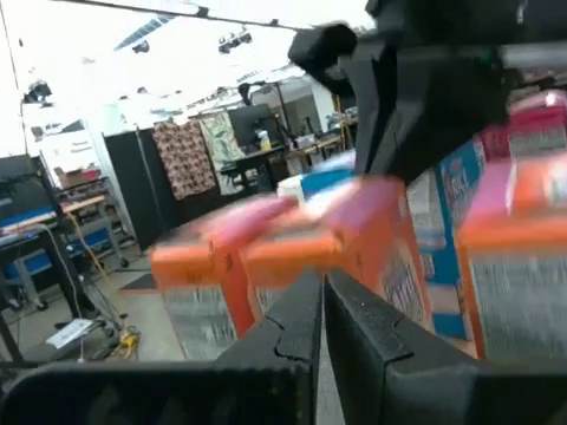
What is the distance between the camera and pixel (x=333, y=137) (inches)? About 203.3 inches.
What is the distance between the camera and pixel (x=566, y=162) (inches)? About 4.4 inches.
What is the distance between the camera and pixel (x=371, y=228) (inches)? About 5.0 inches.
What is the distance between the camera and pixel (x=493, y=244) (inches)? About 3.4 inches.
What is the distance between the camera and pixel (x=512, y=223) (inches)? About 3.4 inches.
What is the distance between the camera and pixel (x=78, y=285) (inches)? About 109.7 inches.
